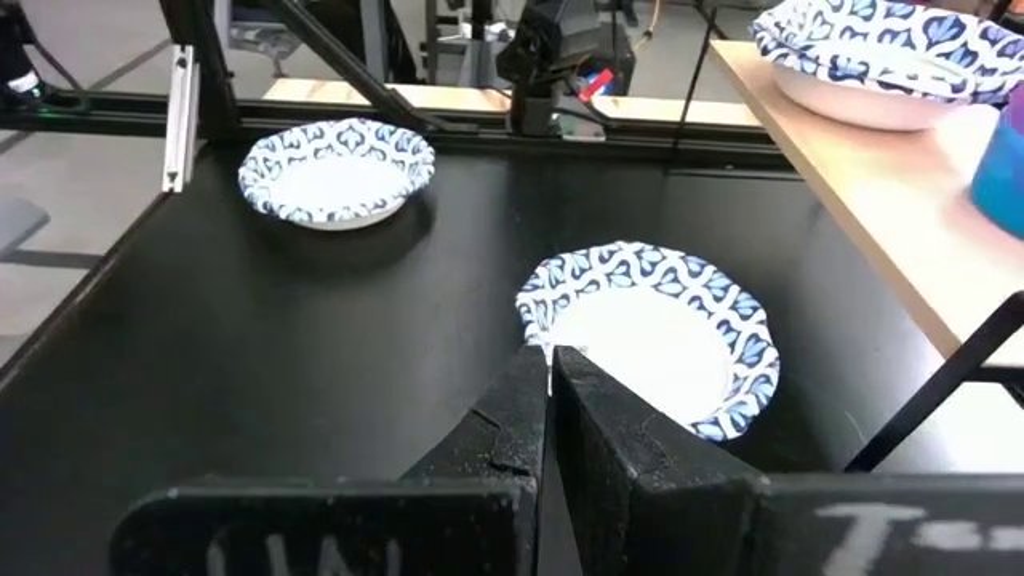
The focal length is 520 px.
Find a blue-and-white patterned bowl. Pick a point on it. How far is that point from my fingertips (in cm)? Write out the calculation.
Where the fingertips would meet: at (559, 376), depth ≈ 10.9 cm
Blue-and-white patterned bowl: at (332, 173), depth ≈ 55.2 cm
Ahead = object depth − fingertip depth = 55.2 − 10.9 = 44.3 cm
Right of the fingertips ≈ -19.8 cm
Down from the fingertips ≈ -13.9 cm
Straight-line distance = √(ahead² + right² + down²) = √(44.3² + (-19.8)² + (-13.9)²) = 50.5 cm
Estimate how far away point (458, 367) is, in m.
0.374
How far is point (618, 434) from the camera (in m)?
0.069
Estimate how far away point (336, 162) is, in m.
0.561
